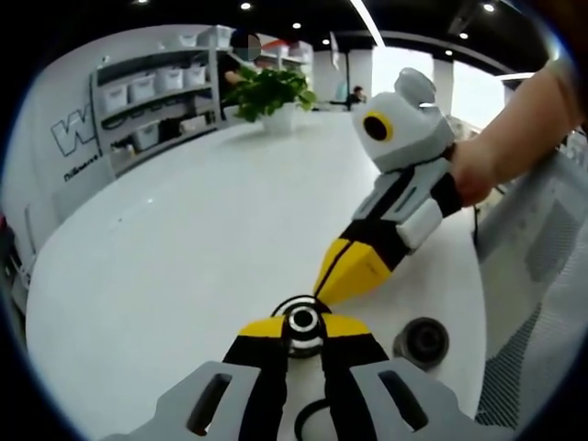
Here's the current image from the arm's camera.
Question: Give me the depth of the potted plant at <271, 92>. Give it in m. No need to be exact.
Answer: Approx. 0.57 meters.

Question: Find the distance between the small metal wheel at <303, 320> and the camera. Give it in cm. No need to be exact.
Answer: Approx. 12 centimeters.

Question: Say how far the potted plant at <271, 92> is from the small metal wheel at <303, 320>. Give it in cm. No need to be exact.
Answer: Approx. 71 centimeters.

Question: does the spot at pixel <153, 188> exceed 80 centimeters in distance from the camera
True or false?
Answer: False.

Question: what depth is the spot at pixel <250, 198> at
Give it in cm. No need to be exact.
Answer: Approx. 30 centimeters.

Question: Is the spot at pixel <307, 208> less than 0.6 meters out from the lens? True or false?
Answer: True.

